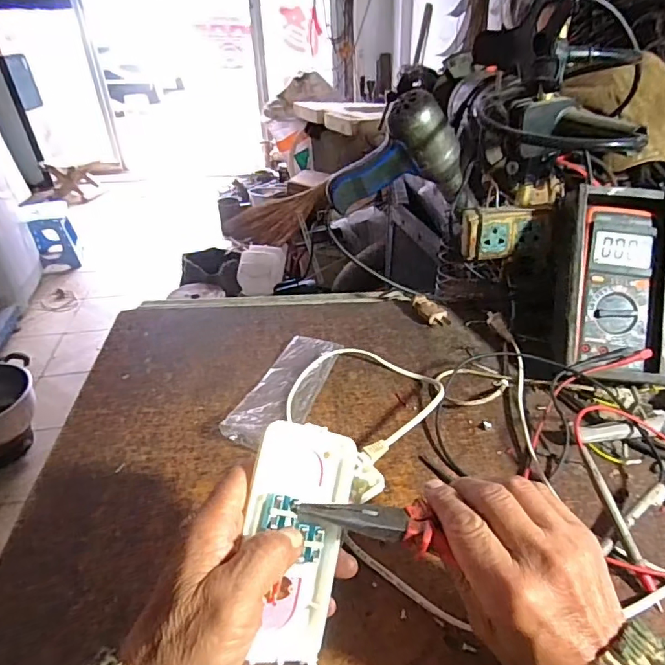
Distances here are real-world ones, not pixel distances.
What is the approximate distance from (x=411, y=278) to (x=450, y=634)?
3.298ft

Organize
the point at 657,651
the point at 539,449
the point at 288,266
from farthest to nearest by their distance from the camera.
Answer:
the point at 288,266, the point at 539,449, the point at 657,651

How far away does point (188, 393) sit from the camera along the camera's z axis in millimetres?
514

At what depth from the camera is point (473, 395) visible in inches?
20.36

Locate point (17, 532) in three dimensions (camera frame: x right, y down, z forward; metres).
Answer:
(-0.234, 0.150, 0.378)

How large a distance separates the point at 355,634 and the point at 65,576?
20.6 cm

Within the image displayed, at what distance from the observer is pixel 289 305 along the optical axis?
683mm

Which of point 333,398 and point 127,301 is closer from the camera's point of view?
point 333,398

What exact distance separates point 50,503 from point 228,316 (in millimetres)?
302

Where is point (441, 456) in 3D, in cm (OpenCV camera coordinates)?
(10.0, 11.3, 44.1)

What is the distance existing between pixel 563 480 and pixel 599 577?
0.179 meters

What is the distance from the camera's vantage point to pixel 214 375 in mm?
538

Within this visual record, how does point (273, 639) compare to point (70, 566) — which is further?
point (70, 566)

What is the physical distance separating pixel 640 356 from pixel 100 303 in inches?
89.03

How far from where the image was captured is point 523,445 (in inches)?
17.85

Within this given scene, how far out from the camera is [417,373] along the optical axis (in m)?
0.540

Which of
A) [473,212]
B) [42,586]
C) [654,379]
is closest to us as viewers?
[42,586]

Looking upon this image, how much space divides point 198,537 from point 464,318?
49.5cm

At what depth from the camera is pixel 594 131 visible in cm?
51.7

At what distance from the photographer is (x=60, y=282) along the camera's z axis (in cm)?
249.1

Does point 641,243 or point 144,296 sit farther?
point 144,296

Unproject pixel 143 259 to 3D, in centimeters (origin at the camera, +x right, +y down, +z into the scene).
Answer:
(-100.3, -38.2, 275.9)

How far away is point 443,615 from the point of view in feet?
1.050
